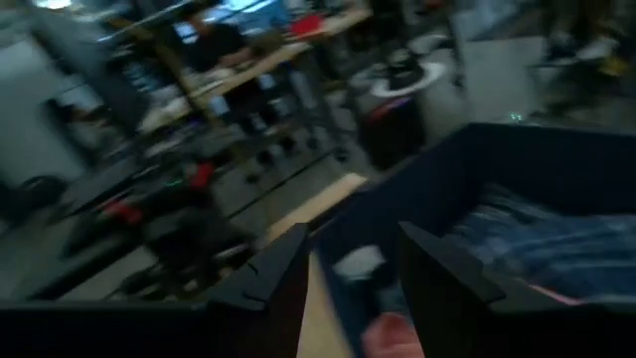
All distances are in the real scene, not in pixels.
From the spot at pixel x=138, y=260, how far is the spot at pixel x=356, y=83? Roughly is fine. It comes to 80 inches.
From the spot at pixel x=460, y=202, how far is the spot at pixel x=599, y=217? Roughly is fine. It comes to 6 inches.
From the spot at pixel x=379, y=80, how far is the spot at pixel x=584, y=252? Roughly is fine. It comes to 87 inches.
camera to the spot at pixel x=379, y=80 longer than camera to the spot at pixel x=138, y=260? (Y/N) Y.
What is the distance between the camera and the spot at pixel x=356, y=83? Roughly is fine. It's about 100 inches away.
